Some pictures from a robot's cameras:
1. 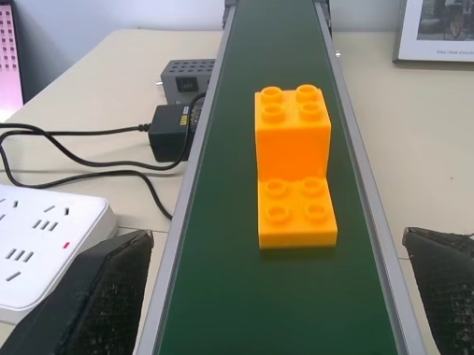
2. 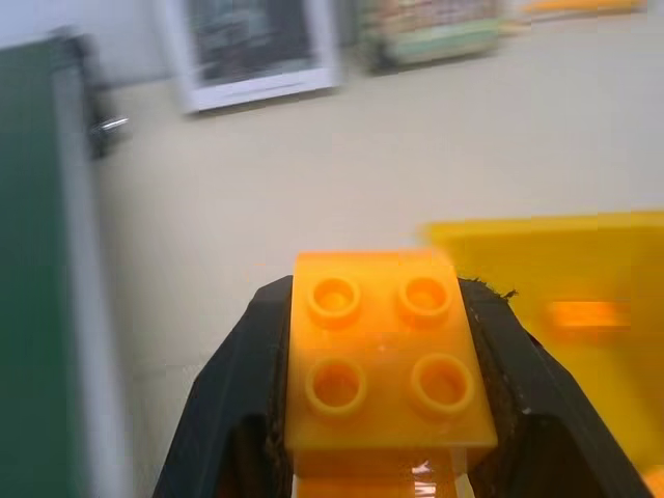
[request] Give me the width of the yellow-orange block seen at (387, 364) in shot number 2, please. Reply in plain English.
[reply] Around 3.2 centimetres across.
